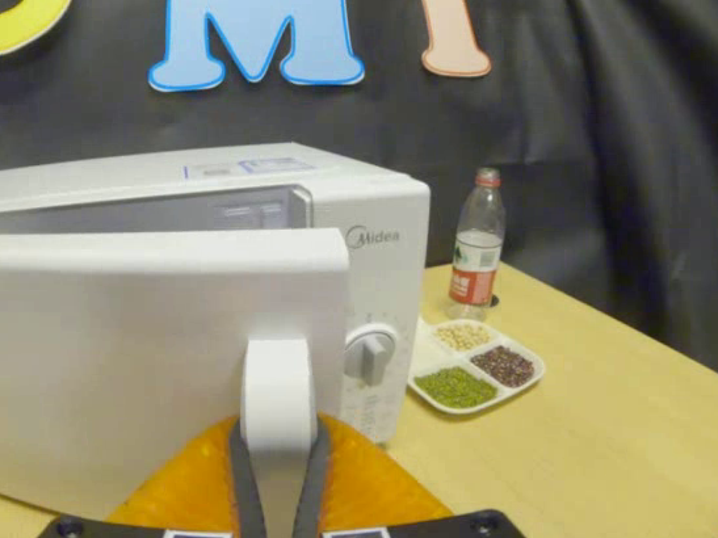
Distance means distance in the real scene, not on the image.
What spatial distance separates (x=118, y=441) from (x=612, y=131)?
45.16 inches

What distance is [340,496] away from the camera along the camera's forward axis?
93mm

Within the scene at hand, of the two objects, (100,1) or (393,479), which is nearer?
(393,479)

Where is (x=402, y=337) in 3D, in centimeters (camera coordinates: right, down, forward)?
(3.2, 5.5, 29.3)

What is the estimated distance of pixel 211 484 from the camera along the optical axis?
0.091m

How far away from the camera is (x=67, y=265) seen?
108 millimetres

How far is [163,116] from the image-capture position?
54.4cm

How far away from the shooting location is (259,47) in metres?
0.571

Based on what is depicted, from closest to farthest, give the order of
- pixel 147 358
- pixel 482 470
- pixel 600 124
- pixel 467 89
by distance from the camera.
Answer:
pixel 147 358
pixel 482 470
pixel 467 89
pixel 600 124

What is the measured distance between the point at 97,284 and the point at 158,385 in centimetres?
4.7

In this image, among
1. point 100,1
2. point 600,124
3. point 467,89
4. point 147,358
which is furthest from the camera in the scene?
point 600,124

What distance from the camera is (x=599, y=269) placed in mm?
1034

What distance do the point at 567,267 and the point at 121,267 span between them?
106.6cm

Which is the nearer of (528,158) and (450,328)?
(450,328)

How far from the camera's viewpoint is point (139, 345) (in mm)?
124

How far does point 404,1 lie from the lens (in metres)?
0.663

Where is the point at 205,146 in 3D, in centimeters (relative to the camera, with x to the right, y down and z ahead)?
(-23.7, -21.8, 59.7)

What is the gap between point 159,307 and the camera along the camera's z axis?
0.121 meters

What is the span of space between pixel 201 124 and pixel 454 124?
1.602 ft

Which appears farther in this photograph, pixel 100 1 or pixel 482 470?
pixel 100 1

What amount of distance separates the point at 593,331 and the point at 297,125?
23.90 inches

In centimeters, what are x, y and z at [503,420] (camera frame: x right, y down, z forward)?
(15.8, 18.2, 40.1)

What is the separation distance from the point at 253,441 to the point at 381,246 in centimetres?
16.1
